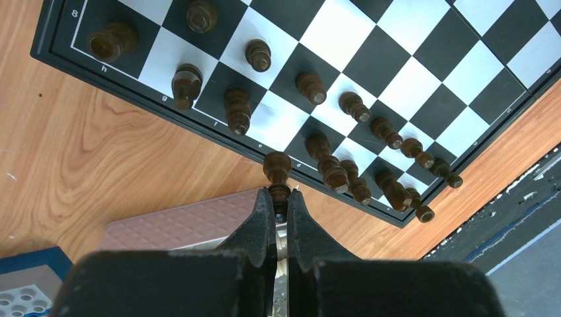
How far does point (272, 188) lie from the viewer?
14.3cm

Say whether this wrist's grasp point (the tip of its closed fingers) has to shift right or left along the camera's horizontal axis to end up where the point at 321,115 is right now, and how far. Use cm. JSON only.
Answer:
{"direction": "right", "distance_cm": 2.7}

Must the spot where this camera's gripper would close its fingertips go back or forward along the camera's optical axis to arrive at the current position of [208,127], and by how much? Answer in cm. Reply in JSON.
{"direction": "forward", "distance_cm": 4.6}

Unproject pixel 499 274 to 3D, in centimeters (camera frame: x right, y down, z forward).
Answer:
(31.2, 16.5, 41.2)

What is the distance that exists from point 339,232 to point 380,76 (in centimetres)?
17.3

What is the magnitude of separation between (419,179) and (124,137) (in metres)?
0.246

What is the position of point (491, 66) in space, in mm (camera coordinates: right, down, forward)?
(151, -70, 208)

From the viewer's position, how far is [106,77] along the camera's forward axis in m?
0.167

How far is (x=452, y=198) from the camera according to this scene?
0.310 m

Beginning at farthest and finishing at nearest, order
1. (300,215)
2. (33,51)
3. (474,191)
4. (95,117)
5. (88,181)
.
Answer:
(474,191), (88,181), (95,117), (33,51), (300,215)

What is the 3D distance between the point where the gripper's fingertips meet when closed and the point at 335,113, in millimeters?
85

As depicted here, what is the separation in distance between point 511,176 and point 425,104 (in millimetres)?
177

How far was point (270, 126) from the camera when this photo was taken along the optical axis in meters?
0.203

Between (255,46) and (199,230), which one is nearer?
(255,46)

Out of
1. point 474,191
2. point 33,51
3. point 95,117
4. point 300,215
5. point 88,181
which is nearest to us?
point 300,215

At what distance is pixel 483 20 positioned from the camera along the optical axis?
18.9 cm

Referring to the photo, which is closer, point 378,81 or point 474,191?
point 378,81

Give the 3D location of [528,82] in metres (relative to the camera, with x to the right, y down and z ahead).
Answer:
(0.191, -0.062, 0.222)

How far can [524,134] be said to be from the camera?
0.279m

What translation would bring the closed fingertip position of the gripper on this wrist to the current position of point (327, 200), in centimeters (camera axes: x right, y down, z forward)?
(4.2, 2.1, 12.9)

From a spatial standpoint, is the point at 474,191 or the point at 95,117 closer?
the point at 95,117

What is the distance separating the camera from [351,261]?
34mm

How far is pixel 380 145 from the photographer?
9.00 inches

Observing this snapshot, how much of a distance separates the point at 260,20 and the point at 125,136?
128 mm

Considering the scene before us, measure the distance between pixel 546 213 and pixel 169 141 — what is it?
0.440 metres

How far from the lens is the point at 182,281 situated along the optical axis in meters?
0.032

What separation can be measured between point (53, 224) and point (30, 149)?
7.2cm
